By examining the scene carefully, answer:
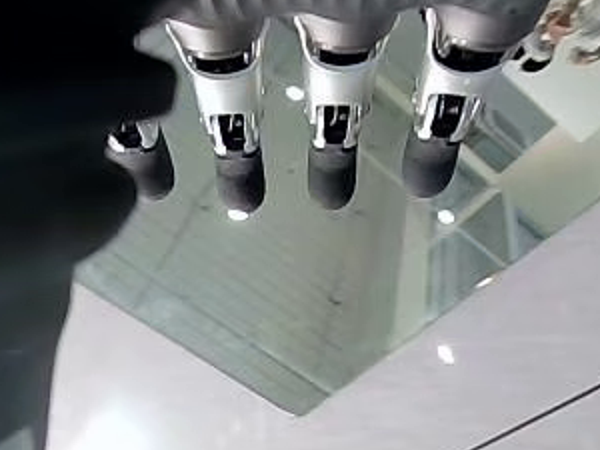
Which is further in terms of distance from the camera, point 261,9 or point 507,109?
point 507,109

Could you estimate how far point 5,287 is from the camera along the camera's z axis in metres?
0.060

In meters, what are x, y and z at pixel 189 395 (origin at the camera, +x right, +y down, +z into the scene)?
(-0.163, 0.246, 0.880)

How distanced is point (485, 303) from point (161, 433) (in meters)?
0.526

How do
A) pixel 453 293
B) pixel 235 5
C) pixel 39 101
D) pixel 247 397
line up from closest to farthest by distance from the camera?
pixel 39 101
pixel 235 5
pixel 453 293
pixel 247 397

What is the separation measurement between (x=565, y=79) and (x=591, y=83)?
0.021 m

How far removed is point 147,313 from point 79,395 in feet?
0.707

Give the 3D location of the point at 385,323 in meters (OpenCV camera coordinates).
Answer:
(0.100, 0.117, 0.743)

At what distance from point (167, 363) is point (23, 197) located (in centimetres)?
83.9

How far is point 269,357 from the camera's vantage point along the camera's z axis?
81.3 cm

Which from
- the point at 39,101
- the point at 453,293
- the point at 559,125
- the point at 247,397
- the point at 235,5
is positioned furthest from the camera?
the point at 247,397

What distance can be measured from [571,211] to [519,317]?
140 millimetres

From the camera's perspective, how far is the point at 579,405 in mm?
722

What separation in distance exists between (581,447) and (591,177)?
35.0cm

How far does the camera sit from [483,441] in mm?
811

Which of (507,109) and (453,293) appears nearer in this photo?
(507,109)

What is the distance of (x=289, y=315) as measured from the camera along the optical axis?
770mm

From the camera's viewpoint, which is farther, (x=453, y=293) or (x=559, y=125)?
(x=453, y=293)

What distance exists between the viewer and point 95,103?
65mm

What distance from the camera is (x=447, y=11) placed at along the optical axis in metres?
0.119

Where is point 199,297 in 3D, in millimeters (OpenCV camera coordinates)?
(-130, 91, 788)

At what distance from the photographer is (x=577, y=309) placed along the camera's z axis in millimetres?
687

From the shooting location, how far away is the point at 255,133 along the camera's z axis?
0.583 ft
